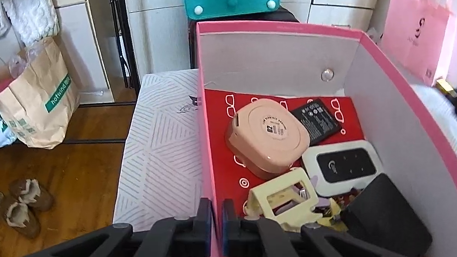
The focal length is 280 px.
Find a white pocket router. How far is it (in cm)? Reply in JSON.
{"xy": [342, 165], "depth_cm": 27.5}
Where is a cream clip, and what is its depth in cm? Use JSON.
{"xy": [281, 204], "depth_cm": 21.2}
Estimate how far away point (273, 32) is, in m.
0.30
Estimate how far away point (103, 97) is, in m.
1.27
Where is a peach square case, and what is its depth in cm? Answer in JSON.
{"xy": [266, 136], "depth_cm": 25.6}
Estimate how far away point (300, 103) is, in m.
0.33
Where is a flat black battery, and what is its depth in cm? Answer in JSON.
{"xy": [319, 120], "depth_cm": 31.1}
